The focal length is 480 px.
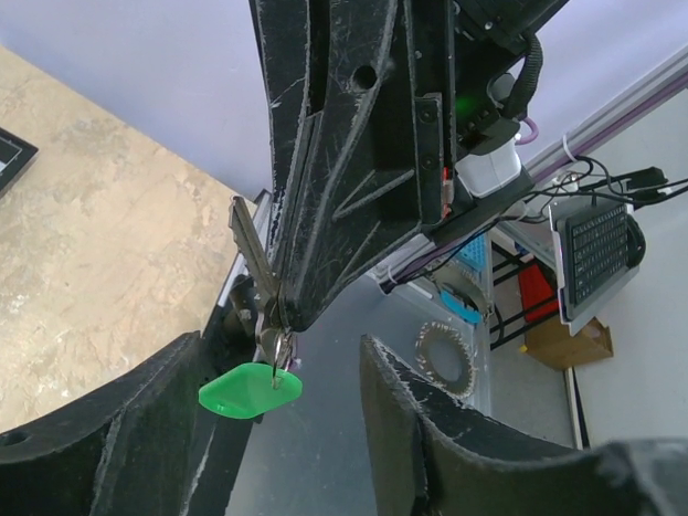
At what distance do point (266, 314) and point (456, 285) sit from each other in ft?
3.398

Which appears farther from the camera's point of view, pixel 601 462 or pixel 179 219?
pixel 179 219

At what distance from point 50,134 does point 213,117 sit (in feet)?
0.842

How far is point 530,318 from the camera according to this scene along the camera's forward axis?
2.402 m

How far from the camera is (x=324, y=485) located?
2.214ft

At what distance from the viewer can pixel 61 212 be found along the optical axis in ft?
2.091

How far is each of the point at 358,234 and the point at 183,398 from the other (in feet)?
0.274

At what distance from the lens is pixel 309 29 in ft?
0.522

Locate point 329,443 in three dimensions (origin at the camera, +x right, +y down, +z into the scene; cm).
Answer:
(-2.3, 28.1, 71.5)

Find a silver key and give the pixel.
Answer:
[247, 253]

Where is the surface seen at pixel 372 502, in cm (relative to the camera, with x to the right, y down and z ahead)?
(4.2, 36.7, 71.2)

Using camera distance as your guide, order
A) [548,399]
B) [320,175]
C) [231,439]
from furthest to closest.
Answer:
1. [548,399]
2. [231,439]
3. [320,175]

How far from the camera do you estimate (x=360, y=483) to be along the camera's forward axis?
715 millimetres

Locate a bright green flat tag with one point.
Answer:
(250, 389)

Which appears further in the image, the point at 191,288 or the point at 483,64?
the point at 191,288

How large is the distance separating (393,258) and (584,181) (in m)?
0.350

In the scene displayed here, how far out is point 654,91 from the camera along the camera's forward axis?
62.1cm

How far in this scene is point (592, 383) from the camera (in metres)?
2.697

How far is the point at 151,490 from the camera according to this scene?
0.303 feet
